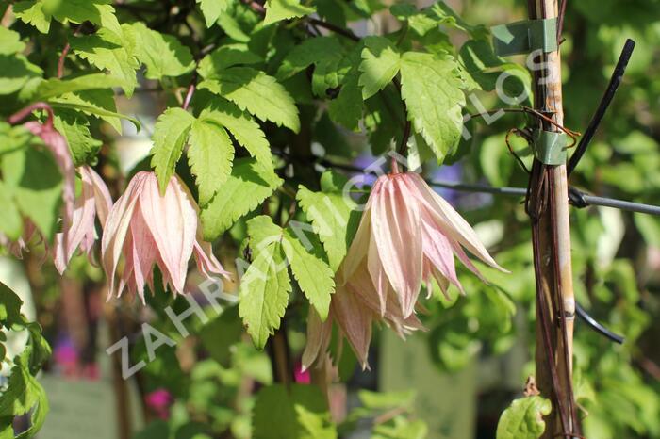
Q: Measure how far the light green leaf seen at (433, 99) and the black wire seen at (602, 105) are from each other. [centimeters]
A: Around 5.9 centimeters, point to point.
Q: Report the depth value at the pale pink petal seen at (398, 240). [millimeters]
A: Its depth is about 327 millimeters.
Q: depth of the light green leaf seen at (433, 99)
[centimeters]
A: About 33.5 centimeters.
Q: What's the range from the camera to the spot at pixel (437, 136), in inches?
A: Depth: 13.1 inches.
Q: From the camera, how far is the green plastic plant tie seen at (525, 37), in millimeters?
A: Looks like 350 millimeters.
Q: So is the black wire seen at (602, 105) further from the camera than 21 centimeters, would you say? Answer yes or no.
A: yes
